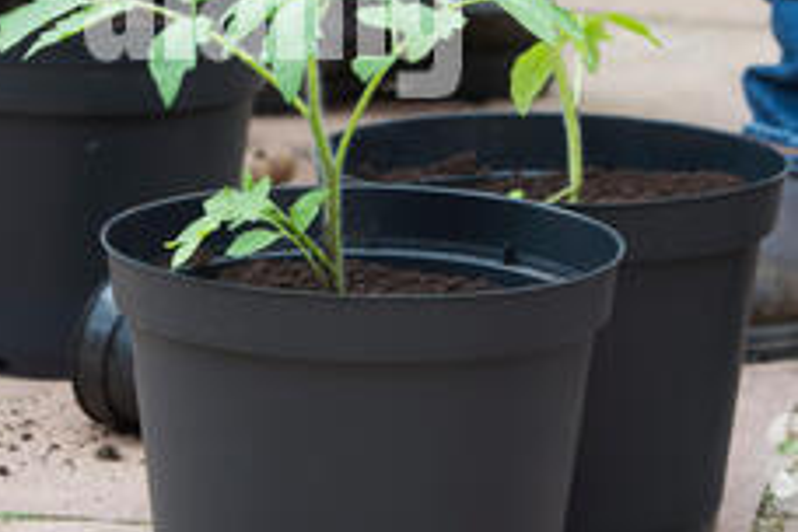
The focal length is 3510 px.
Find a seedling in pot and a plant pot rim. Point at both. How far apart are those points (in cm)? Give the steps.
Seedling in pot: pixel (271, 50), depth: about 164.4 cm
Plant pot rim: pixel (383, 320), depth: about 165.2 cm
Gap across the image: about 13.7 cm
Depth gap = 165.2 - 164.4 = 0.8 cm
Straight-line distance = sqrt(gap across the image^2 + depth gap^2) = sqrt(13.7^2 + 0.8^2) = 13.7 cm
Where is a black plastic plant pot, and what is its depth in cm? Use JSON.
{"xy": [365, 442], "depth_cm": 167.4}
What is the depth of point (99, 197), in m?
2.146
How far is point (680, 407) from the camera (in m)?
1.870
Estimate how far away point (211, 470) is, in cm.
170.9
